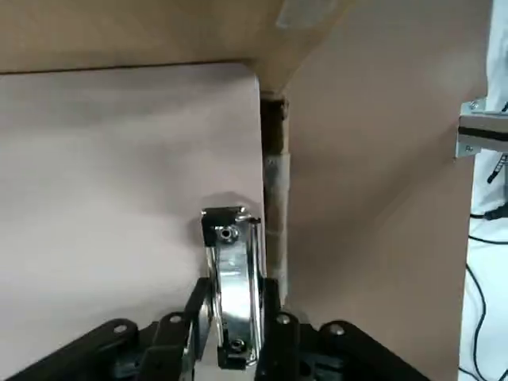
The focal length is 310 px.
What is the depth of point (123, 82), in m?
0.142
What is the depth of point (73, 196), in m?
0.156
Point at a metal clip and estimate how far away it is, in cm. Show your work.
Position in the image: (232, 232)
Edge pixels: (213, 290), (260, 284)
Size in the image = sqrt((260 - 213)^2 + (290 - 284)^2) = 47 px
Real size: about 2.2 cm
Depth = focal length * real size / size in the image = 310 * 2.2 / 47 = 14.5 cm
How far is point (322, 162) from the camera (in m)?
0.401
